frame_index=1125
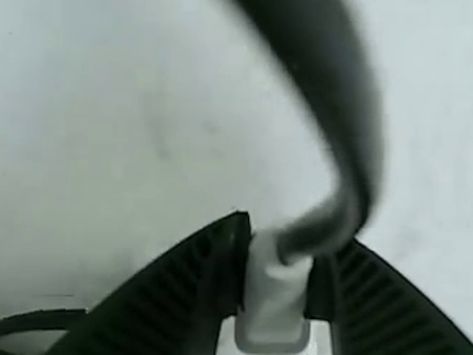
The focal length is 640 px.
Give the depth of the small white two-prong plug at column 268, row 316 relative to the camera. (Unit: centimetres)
12.8 centimeters

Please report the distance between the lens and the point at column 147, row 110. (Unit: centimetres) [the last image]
18.7 centimeters

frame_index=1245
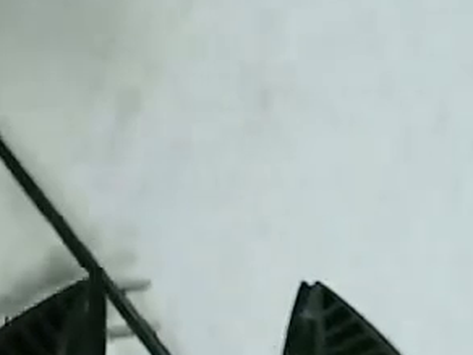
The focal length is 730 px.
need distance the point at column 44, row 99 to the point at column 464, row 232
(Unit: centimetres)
11.6 centimeters

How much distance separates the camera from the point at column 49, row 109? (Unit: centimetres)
18.4 centimeters

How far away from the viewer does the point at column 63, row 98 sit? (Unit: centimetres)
18.4 centimeters

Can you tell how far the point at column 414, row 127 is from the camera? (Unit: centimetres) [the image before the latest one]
18.0 centimeters

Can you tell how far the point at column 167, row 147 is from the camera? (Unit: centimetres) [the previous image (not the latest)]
18.4 centimeters

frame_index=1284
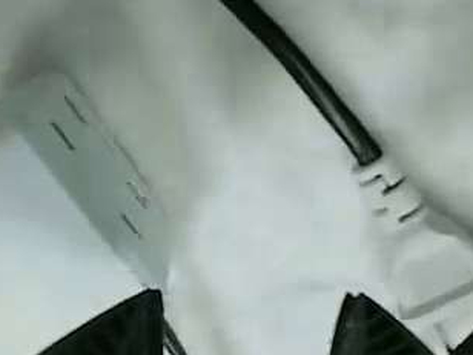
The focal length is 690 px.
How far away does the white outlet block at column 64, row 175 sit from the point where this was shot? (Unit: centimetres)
12.3 centimeters

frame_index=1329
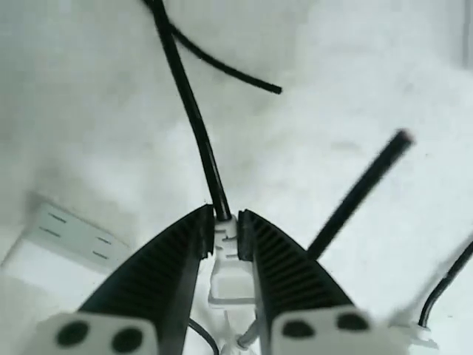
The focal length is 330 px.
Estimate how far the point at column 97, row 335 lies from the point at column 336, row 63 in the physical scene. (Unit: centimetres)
13.6 centimeters

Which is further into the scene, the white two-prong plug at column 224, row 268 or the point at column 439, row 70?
the point at column 439, row 70

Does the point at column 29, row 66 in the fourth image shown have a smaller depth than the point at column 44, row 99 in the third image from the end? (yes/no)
yes

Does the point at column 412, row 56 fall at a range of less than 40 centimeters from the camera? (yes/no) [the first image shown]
yes

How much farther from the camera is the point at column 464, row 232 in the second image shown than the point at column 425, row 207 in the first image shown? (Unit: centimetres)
2.8 centimeters

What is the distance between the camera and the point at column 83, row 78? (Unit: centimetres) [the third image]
14.3 centimeters

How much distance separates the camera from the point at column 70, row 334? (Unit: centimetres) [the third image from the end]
11.8 centimeters

